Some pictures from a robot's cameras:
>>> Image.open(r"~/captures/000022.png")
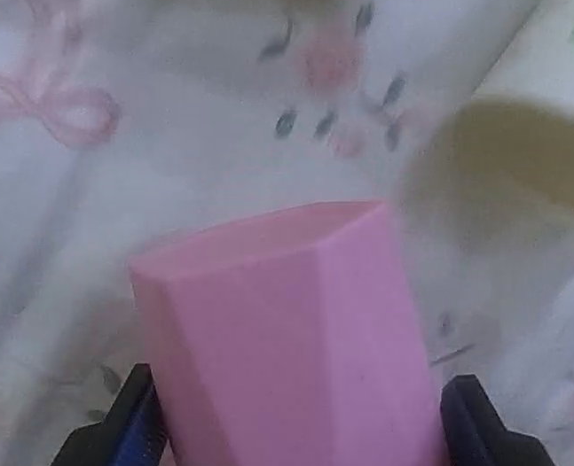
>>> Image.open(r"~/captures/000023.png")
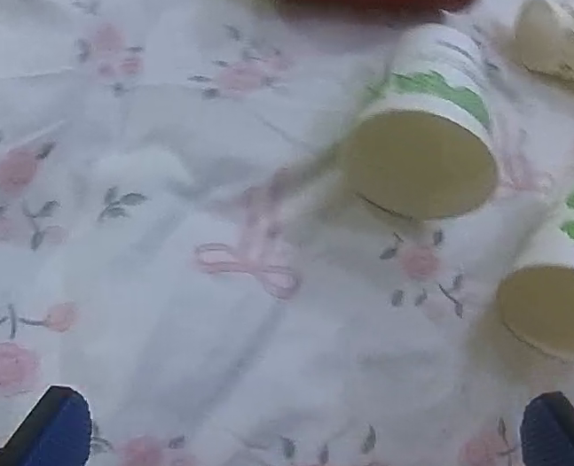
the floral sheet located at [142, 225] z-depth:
22.5 cm
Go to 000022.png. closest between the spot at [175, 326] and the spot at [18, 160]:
the spot at [175, 326]
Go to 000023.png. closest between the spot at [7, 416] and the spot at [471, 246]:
the spot at [7, 416]
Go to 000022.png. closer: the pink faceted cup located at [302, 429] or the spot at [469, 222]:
the pink faceted cup located at [302, 429]
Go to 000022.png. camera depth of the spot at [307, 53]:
15.0 cm
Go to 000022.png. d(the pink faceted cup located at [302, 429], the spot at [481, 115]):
9.5 cm
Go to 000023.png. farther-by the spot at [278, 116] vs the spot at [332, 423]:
5.2 cm
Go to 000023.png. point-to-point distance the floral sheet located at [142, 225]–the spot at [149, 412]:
7.9 cm
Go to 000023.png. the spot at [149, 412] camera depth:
18.8 cm
